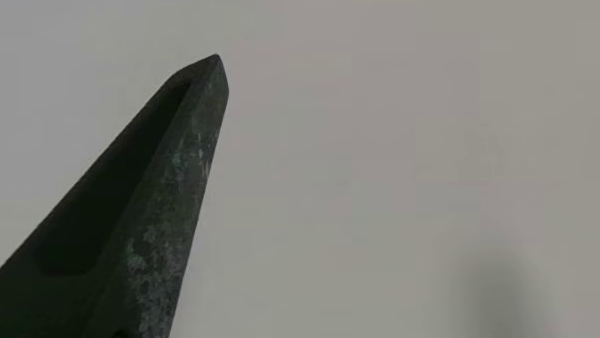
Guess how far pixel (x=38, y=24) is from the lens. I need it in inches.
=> 14.1 inches
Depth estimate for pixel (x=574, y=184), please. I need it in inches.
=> 8.2 inches
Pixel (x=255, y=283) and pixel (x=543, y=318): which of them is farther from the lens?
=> pixel (x=255, y=283)
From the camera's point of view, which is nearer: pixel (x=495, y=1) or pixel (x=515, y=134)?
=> pixel (x=515, y=134)
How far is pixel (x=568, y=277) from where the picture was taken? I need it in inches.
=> 7.4 inches
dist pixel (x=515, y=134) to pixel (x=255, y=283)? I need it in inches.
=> 4.1 inches
